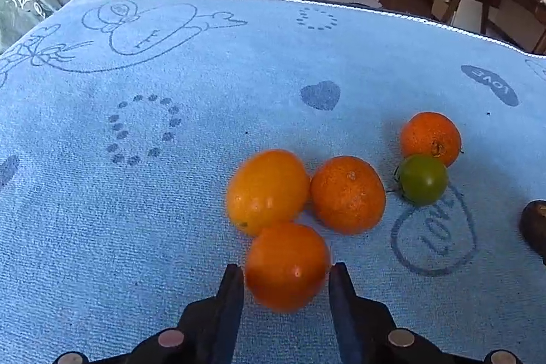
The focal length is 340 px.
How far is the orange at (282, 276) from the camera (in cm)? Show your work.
Actual size ≈ 3.4 cm
Edge pixels: (270, 308), (302, 225)
Size in the image = √((302 − 270)² + (308 − 225)²) = 89 px
Depth = focal length × actual size / size in the image = 340 × 3.4 / 89 = 13.0 cm
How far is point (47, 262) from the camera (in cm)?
13.6
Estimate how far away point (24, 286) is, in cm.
12.5
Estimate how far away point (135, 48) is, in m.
0.264
